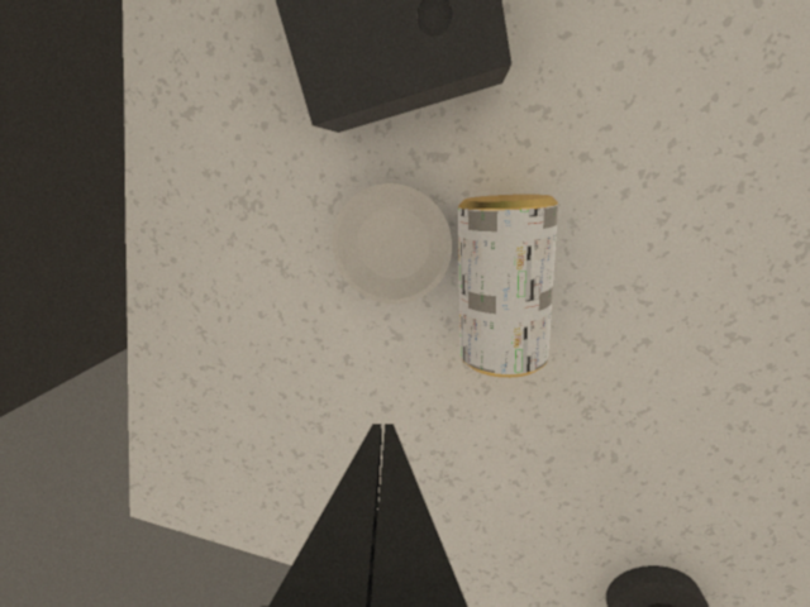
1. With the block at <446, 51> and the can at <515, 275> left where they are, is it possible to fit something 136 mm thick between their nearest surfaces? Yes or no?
no
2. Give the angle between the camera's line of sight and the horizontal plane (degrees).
70
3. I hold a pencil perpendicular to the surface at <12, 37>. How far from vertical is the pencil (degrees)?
90
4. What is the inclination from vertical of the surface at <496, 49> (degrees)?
90
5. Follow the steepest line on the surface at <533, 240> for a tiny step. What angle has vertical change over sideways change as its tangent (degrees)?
25
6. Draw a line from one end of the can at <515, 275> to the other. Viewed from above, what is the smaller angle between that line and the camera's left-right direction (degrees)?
87
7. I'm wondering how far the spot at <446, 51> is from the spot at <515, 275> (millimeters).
137
